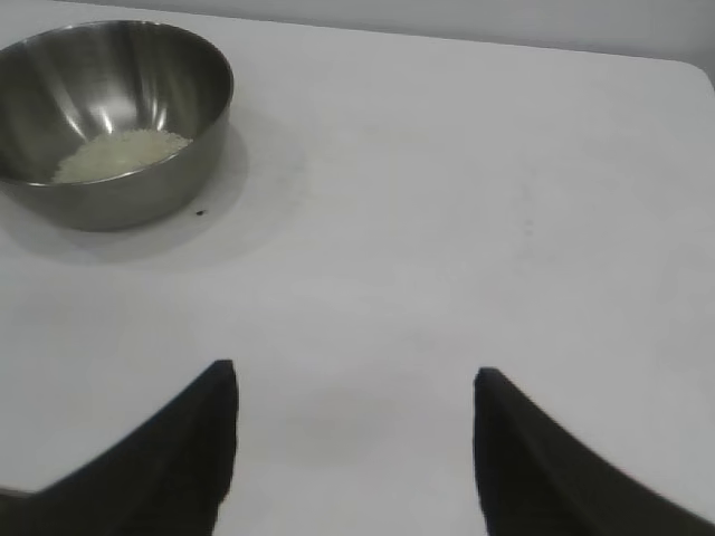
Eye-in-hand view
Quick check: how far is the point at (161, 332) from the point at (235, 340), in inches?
Around 1.9in, point to point.
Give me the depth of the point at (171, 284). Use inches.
Roughly 15.3in.
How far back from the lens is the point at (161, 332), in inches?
I'd say 14.4in.
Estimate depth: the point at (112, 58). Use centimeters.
Depth: 44.9cm.
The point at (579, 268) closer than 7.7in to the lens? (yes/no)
No.
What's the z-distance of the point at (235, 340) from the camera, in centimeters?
Maybe 36.2cm.
